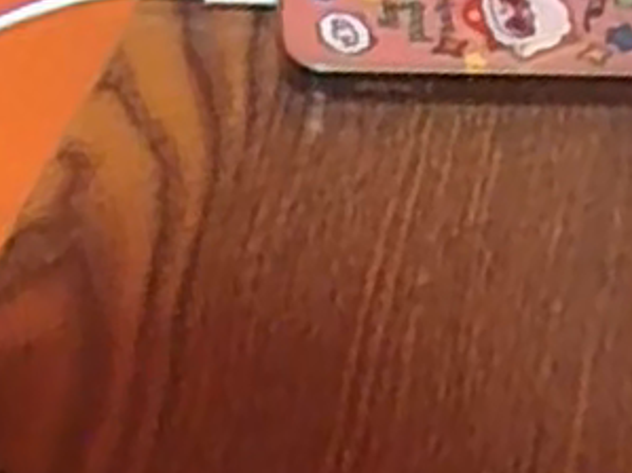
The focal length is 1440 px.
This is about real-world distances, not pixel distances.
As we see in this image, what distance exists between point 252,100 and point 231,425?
8.5 centimetres

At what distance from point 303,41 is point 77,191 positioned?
6.2 cm

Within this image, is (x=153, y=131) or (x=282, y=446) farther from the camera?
(x=153, y=131)

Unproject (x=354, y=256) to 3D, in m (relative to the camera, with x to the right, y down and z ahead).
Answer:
(0.008, 0.004, 0.292)

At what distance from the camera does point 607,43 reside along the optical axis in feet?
1.067

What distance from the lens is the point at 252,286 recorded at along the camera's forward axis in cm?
28.7

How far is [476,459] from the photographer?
0.860 ft

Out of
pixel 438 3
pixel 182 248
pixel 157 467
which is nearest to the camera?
pixel 157 467

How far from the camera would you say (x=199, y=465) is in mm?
260

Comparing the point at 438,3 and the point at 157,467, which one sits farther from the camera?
the point at 438,3

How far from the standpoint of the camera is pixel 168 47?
13.02 inches

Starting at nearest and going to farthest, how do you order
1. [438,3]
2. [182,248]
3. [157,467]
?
[157,467]
[182,248]
[438,3]

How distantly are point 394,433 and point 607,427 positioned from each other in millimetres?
41

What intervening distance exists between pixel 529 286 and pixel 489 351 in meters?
0.019

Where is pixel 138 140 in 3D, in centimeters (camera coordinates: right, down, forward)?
(-3.8, -2.1, 31.1)

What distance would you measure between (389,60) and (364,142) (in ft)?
0.070

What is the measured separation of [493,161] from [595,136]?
25mm

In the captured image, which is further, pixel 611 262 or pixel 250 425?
pixel 611 262

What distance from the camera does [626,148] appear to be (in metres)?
0.317

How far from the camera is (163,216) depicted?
29.4 centimetres

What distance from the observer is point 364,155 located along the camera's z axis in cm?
31.0

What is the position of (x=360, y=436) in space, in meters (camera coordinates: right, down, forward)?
(0.008, 0.037, 0.264)

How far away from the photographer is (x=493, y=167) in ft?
1.023
